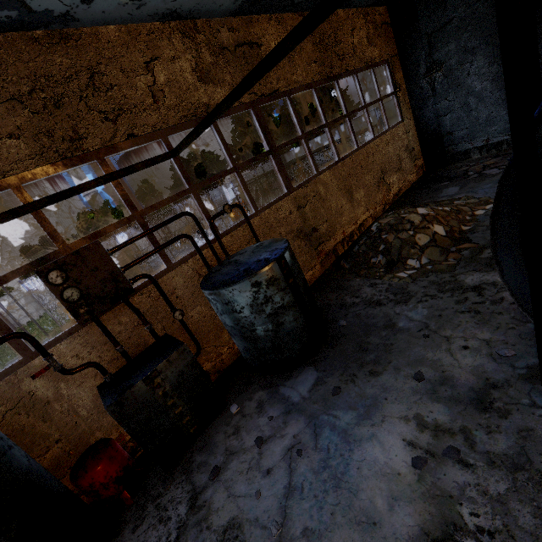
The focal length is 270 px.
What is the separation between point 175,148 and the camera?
4.80m

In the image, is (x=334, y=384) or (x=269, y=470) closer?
(x=269, y=470)

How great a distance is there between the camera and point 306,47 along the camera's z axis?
805 cm

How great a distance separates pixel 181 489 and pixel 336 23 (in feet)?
42.6

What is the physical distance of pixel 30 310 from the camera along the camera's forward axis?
94.3 ft

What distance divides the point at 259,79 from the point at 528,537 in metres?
5.02

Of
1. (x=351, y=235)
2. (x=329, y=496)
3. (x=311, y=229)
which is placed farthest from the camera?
(x=351, y=235)

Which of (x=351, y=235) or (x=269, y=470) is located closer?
(x=269, y=470)

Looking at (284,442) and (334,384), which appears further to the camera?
(334,384)

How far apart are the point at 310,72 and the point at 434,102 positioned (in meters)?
6.92

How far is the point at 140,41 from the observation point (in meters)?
5.19

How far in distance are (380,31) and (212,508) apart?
1536 centimetres

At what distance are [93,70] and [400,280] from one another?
7317 mm

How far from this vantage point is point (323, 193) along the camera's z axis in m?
8.54

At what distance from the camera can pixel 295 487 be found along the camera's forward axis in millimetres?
3463

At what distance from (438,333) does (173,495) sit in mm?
4930

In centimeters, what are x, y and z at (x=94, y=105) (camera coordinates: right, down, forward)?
(-308, -289, 473)

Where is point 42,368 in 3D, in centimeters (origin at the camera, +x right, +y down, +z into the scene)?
(-330, 141, 391)

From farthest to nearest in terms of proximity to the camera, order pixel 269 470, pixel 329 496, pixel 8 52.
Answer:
pixel 8 52, pixel 269 470, pixel 329 496

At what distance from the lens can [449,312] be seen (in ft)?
16.0

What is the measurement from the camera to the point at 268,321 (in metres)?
4.90

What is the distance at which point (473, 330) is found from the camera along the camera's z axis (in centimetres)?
431

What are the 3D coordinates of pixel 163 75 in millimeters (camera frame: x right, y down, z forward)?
(-2174, -3931, 5457)
